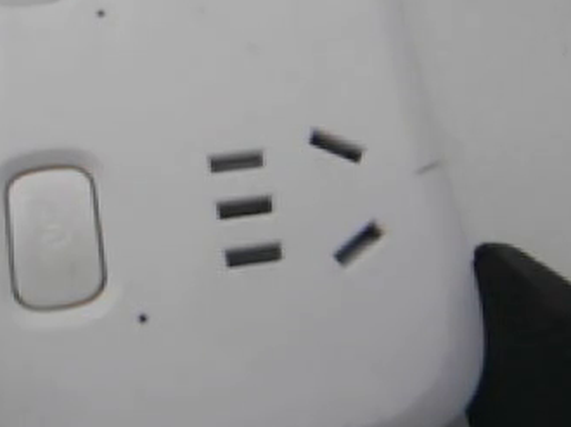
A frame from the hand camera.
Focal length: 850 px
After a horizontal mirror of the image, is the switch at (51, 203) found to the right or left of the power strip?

right

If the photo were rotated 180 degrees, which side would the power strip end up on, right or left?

right

